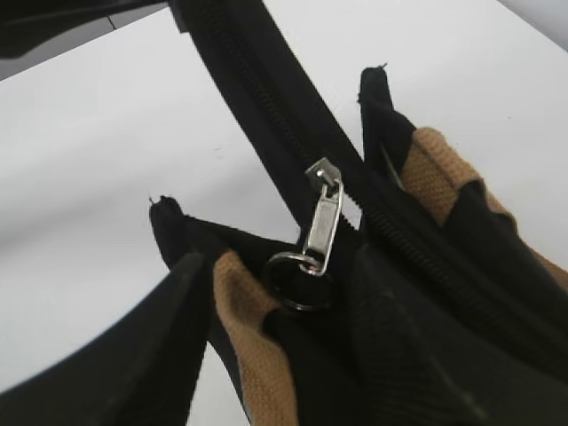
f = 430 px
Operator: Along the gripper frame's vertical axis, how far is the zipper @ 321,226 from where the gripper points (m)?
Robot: 0.016 up
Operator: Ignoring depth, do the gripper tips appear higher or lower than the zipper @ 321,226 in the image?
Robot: lower
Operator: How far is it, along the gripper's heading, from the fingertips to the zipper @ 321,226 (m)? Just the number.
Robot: 0.007
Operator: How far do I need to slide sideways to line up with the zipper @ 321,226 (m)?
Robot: 0.011 right
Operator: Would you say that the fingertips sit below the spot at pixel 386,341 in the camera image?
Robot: no
